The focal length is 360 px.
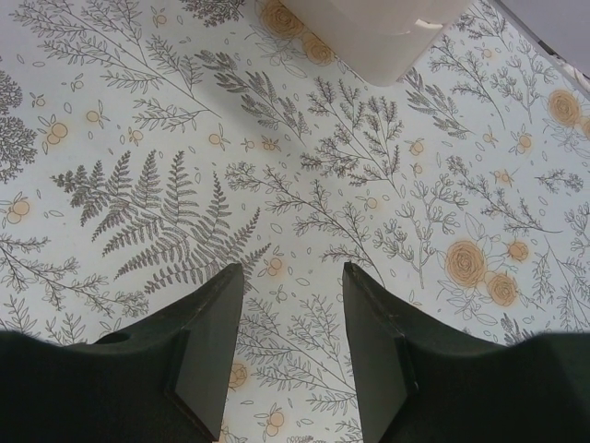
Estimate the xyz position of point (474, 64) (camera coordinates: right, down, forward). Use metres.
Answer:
(0.172, -0.155, 0.345)

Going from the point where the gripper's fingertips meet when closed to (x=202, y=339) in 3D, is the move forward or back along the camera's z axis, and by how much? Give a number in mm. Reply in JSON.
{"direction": "back", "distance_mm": 63}

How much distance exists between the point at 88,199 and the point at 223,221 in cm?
9.5

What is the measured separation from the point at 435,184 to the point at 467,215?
4.0 centimetres

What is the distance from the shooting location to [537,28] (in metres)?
0.39

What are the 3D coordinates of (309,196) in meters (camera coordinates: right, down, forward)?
(0.011, -0.023, 0.286)

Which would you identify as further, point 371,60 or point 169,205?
point 371,60

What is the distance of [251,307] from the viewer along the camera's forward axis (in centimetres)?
26.3

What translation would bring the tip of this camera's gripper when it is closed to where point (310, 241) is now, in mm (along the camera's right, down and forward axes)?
(13, -7, 131)

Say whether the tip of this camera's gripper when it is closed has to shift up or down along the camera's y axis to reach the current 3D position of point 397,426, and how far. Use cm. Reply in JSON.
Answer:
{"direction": "down", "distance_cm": 2.2}

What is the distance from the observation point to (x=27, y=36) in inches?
10.29

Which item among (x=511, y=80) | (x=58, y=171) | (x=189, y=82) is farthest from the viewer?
(x=511, y=80)

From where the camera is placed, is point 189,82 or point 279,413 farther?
point 189,82

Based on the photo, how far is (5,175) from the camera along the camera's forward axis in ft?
0.80

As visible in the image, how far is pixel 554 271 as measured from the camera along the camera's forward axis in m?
0.32

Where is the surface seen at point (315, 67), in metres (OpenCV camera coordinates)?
(0.017, -0.134, 0.307)

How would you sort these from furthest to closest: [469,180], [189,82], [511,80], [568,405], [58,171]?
[511,80], [469,180], [189,82], [58,171], [568,405]

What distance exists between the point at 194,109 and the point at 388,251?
0.19 meters

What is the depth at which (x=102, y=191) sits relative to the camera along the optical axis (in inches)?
10.02

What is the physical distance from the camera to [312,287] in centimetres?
27.5

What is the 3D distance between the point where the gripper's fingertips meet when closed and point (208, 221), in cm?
13.5

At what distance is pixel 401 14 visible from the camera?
0.453ft

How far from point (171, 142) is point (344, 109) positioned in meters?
0.14

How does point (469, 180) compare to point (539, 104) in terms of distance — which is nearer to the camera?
point (469, 180)

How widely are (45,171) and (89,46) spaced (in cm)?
10.1

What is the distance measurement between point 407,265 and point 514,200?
0.416 ft

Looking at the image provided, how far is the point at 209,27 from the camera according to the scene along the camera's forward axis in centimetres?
29.3
